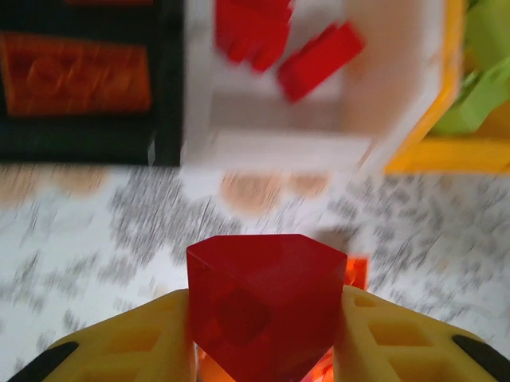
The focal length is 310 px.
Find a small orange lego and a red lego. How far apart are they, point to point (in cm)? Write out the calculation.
Small orange lego: at (56, 76), depth ≈ 14.9 cm
Red lego: at (266, 290), depth ≈ 7.0 cm
Gap in the image plane ≈ 12.7 cm
Depth gap = 14.9 - 7.0 = 7.9 cm
Distance = √(gap in the image plane² + depth gap²) = √(12.7² + 7.9²) = 15.0 cm
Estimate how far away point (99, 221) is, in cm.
18.9
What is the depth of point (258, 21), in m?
0.168
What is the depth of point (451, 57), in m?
0.148
